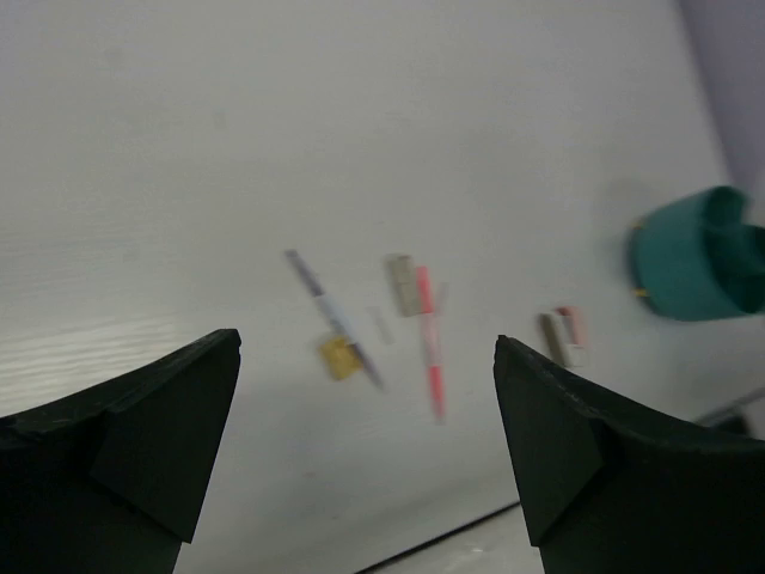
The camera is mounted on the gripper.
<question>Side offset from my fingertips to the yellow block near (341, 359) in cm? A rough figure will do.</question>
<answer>Left: 3 centimetres.</answer>
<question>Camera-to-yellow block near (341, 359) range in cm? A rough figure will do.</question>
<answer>39 centimetres.</answer>
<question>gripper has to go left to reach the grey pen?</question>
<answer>Yes.</answer>
